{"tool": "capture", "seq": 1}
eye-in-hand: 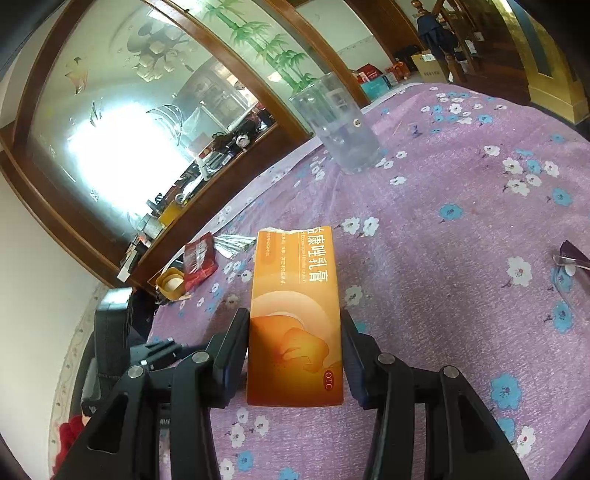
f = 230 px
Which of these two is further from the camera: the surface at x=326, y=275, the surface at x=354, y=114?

surface at x=354, y=114

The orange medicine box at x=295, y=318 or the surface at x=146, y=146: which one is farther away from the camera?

surface at x=146, y=146

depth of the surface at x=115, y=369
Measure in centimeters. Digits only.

11.8

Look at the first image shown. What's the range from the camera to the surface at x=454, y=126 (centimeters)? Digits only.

22.0

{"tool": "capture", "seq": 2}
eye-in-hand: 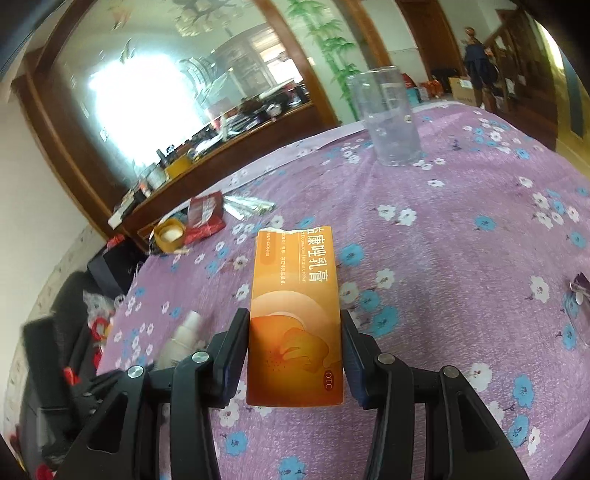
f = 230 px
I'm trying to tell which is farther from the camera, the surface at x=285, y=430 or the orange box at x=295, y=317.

surface at x=285, y=430

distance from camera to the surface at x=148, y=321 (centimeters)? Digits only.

31.0

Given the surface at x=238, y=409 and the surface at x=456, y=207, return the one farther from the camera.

surface at x=456, y=207

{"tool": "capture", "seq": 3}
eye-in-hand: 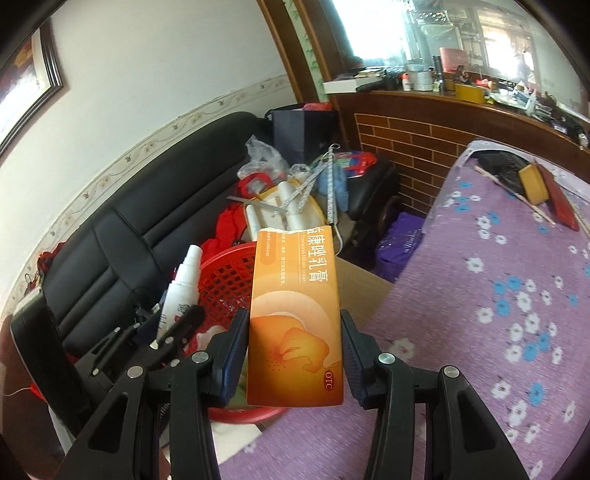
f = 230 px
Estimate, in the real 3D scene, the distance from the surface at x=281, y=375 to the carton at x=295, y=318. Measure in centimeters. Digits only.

2.8

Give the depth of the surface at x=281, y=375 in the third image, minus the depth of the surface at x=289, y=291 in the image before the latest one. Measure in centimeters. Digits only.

-2.0

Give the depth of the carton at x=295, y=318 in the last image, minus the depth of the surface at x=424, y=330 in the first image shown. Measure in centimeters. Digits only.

-3.1

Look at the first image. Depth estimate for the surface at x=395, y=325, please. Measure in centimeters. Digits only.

15.3

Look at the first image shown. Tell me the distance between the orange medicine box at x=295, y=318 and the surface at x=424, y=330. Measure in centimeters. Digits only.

10.1

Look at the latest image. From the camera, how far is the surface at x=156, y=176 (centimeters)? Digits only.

83.1

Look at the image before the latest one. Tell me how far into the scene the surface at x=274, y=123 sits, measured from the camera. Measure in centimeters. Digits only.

62.3

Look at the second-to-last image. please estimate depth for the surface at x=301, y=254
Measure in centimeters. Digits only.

12.2

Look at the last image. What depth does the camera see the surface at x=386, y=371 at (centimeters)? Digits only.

6.3

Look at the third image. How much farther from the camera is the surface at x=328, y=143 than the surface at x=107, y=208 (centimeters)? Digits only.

24.9

